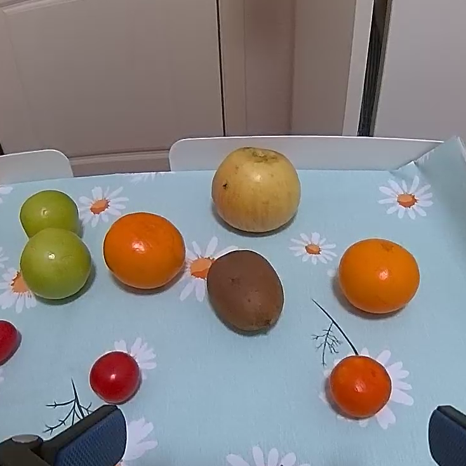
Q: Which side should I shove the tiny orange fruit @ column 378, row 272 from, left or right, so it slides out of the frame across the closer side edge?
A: left
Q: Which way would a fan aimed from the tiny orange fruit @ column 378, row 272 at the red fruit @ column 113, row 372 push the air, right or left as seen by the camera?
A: left
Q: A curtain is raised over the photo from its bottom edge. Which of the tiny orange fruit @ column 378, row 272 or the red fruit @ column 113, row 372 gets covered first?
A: the red fruit
